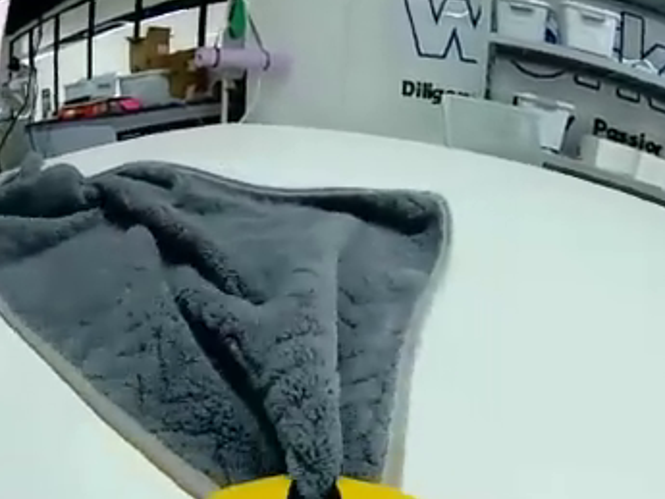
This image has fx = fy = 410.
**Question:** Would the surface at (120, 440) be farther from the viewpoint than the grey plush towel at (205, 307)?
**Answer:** no

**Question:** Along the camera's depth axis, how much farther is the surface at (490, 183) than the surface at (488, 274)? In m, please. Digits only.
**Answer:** 0.29

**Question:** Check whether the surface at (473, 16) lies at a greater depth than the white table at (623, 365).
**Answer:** yes

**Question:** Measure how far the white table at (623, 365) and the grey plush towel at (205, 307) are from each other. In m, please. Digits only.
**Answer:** 0.23

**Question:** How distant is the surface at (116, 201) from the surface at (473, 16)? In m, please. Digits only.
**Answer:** 2.52

